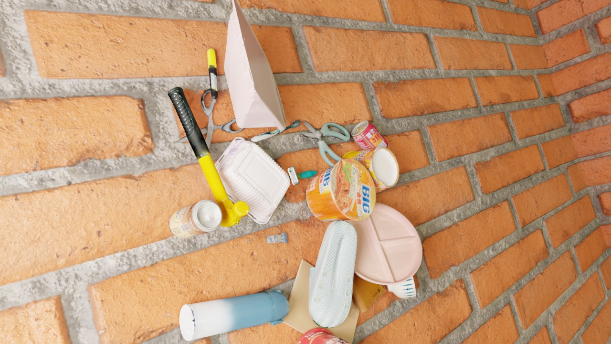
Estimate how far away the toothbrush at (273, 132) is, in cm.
103.3
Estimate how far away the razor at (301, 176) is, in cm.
105.1
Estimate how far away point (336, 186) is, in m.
1.009
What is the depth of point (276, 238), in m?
0.971
